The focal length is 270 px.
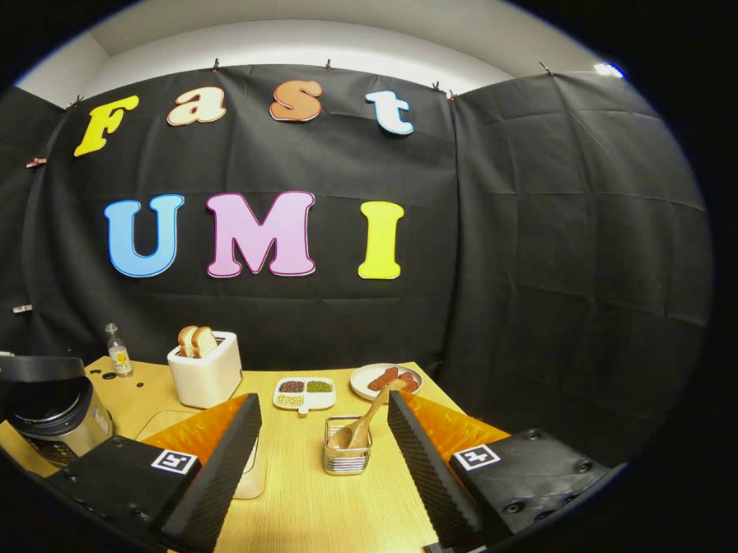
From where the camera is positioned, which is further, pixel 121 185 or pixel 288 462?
pixel 121 185

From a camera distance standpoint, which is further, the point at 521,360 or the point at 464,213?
the point at 464,213

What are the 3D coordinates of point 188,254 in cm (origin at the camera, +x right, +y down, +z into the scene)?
(-57.0, -8.2, 69.7)

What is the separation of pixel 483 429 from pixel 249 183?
2.978ft

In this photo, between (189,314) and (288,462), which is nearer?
(288,462)

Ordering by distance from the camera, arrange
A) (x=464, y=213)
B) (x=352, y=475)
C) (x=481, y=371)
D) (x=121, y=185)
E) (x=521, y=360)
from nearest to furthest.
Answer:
(x=352, y=475)
(x=121, y=185)
(x=521, y=360)
(x=481, y=371)
(x=464, y=213)

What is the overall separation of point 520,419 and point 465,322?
54.6 centimetres

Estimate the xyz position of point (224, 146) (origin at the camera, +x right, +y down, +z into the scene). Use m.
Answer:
(-0.474, -0.521, 0.707)

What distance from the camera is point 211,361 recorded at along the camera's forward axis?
0.480m

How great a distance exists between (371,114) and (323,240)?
69.3 centimetres

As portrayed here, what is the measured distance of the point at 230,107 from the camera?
675mm

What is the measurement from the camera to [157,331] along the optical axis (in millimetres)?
665

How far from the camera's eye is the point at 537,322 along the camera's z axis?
2.681 feet

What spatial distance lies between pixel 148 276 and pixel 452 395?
4.292ft

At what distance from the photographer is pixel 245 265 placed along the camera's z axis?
0.776 meters

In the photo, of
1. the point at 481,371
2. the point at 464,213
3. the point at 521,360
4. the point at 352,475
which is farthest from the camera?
the point at 464,213

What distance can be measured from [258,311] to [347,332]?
325mm

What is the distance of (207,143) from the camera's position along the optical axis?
26.70 inches

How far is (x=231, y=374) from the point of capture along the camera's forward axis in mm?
586

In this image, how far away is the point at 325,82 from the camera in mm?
850

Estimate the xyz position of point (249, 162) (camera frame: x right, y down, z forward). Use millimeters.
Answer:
(-387, -444, 750)

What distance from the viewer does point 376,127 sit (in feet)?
3.154

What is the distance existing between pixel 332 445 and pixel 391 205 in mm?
887
